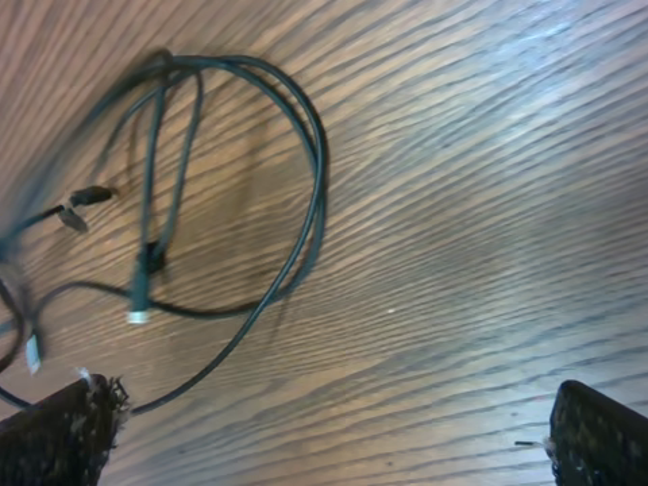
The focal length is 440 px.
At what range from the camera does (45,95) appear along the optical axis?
0.964 feet

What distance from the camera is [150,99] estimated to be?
0.813 feet

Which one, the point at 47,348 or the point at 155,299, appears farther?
the point at 47,348

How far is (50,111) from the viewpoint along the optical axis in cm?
29.5

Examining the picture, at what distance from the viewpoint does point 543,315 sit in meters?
0.173

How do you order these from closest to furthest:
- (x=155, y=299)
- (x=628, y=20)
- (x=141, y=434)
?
(x=628, y=20)
(x=155, y=299)
(x=141, y=434)

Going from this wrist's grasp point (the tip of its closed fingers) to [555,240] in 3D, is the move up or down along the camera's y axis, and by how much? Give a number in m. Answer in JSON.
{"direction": "up", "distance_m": 0.035}

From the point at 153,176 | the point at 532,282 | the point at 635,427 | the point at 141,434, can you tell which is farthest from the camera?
the point at 141,434

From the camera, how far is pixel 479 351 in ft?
0.625

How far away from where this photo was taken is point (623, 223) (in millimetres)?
151

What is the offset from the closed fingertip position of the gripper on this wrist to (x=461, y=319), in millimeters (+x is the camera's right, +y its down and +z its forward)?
(57, -1, 96)

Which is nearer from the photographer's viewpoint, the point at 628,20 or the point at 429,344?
the point at 628,20

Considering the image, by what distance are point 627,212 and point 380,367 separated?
0.128m

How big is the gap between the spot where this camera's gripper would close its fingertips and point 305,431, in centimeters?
17.9

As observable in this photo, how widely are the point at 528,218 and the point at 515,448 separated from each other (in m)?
0.107

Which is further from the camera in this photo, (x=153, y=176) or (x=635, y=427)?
(x=153, y=176)

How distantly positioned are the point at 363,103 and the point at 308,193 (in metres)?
0.051

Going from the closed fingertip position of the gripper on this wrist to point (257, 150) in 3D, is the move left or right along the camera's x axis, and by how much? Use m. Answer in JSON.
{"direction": "left", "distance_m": 0.037}

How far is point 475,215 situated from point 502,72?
0.180ft

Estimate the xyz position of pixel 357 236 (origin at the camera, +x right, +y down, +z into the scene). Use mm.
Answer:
(16, -3, 206)

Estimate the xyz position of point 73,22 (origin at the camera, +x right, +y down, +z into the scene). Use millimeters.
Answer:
(-148, -131, 263)

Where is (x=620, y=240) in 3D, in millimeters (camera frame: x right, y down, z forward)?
(107, -1, 153)

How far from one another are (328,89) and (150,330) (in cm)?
20.7

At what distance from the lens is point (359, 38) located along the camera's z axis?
0.181 metres

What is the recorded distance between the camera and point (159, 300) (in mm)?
290

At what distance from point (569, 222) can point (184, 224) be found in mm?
201

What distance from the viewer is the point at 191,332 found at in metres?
0.283
